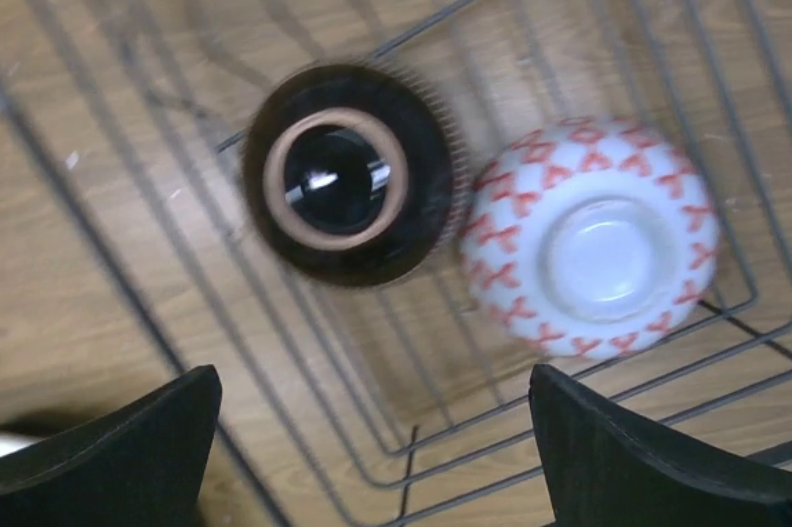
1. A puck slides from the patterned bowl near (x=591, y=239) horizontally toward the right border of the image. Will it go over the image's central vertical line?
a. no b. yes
a.
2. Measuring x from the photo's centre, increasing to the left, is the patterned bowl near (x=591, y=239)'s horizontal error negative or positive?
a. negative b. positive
a.
